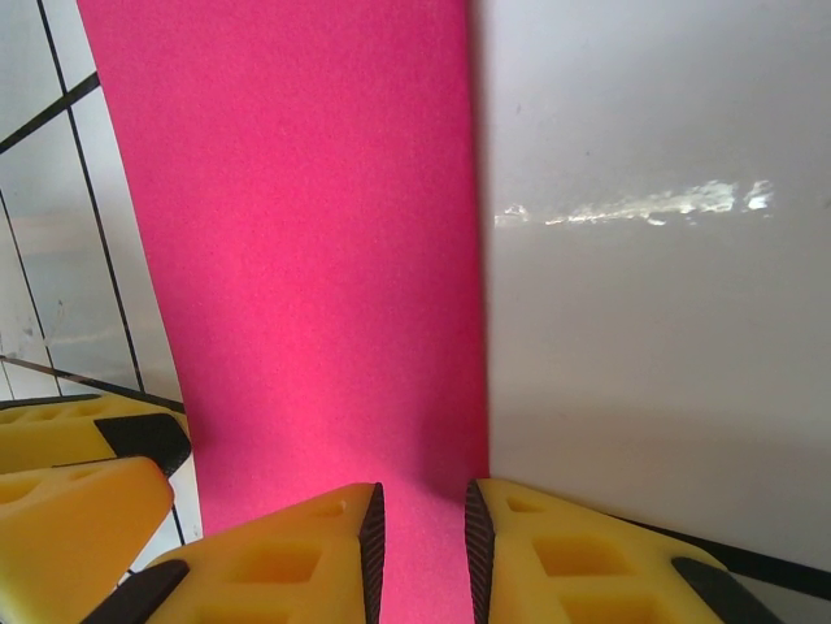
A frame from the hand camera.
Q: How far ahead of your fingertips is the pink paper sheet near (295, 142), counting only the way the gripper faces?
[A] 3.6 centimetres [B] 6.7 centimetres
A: [A] 3.6 centimetres
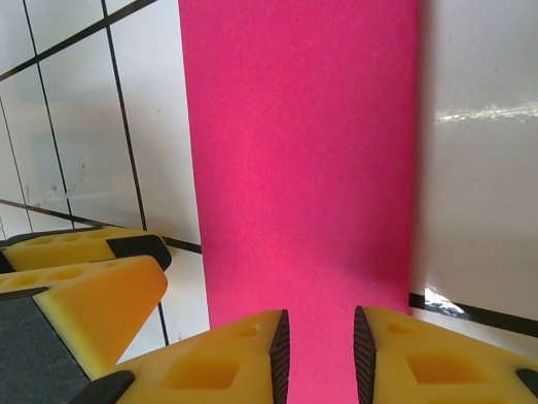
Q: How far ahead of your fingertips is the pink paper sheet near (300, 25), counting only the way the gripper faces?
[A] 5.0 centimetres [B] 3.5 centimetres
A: [A] 5.0 centimetres
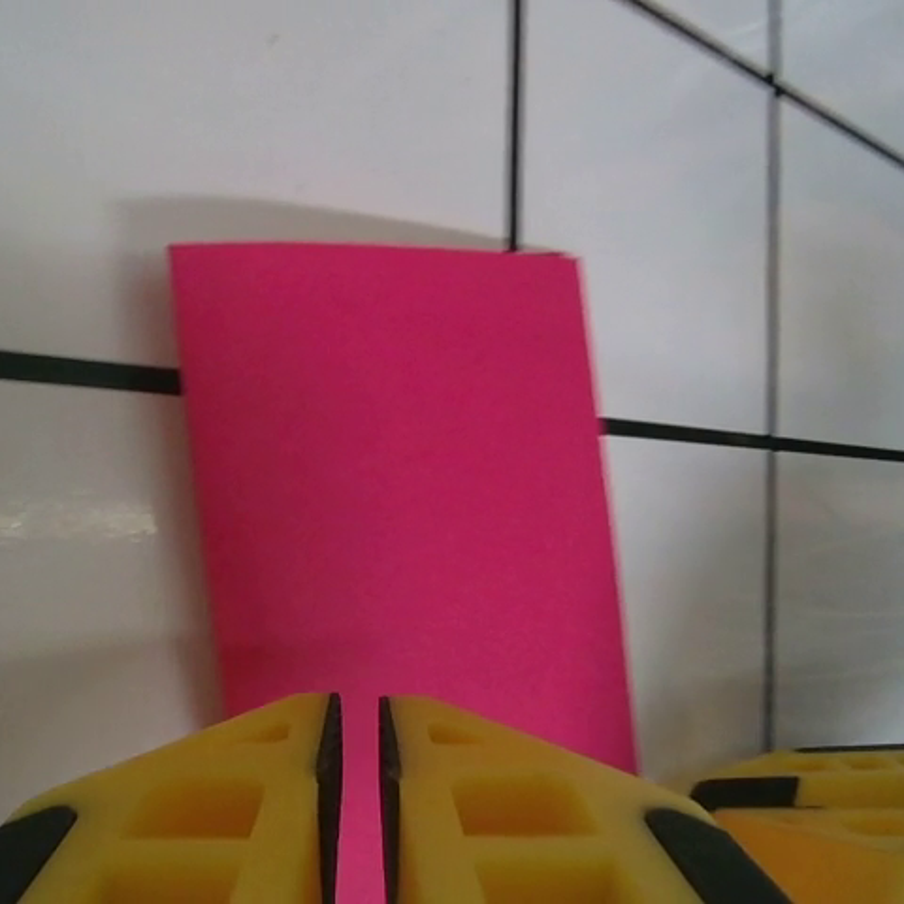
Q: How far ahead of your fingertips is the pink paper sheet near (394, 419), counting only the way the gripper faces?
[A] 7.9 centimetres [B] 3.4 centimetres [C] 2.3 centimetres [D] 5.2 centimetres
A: [D] 5.2 centimetres
